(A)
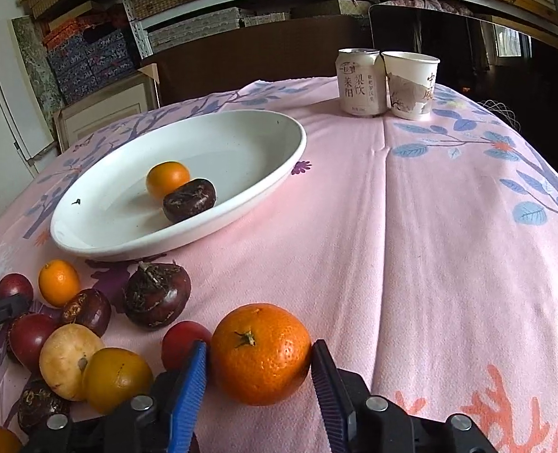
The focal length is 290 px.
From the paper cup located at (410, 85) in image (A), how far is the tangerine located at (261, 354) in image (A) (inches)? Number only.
14
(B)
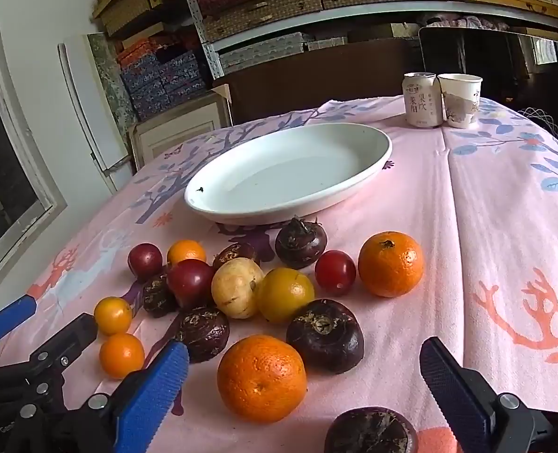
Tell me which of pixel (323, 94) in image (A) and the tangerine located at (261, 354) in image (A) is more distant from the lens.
pixel (323, 94) in image (A)
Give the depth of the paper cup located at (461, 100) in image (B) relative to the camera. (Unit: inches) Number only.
14
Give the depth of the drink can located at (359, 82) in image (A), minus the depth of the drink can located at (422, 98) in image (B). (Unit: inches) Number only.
-2
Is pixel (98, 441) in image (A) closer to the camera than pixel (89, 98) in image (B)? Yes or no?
Yes
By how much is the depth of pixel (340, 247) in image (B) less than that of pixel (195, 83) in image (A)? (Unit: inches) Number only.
34
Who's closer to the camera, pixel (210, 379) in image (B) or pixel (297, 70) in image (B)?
pixel (210, 379) in image (B)
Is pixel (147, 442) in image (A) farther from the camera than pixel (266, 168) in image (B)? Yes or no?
No
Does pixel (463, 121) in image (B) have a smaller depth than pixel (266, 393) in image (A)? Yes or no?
No
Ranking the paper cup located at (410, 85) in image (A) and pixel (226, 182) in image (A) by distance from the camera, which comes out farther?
paper cup located at (410, 85) in image (A)
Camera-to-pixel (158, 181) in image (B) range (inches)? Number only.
22
